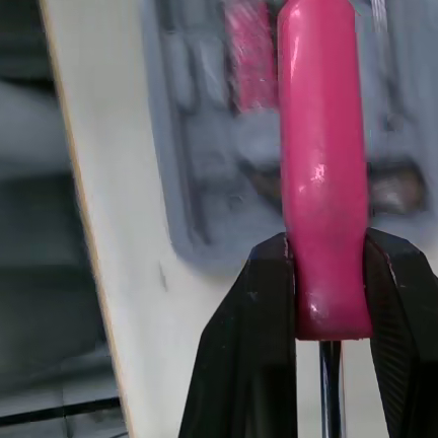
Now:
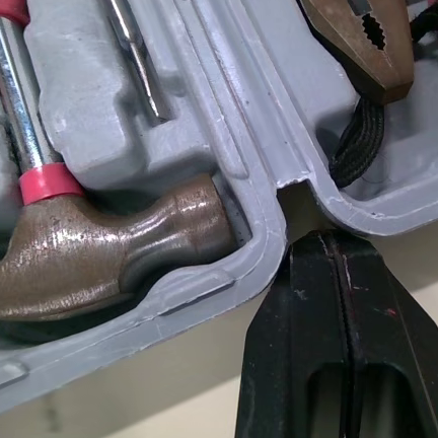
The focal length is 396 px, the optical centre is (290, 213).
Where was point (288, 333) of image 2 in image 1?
on the gripper
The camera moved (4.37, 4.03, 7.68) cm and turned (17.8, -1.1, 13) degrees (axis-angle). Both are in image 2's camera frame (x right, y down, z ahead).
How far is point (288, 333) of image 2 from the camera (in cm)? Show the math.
In image 1: it moves with the camera, so can't triangulate
Depth by eye ≈ 6.2 cm
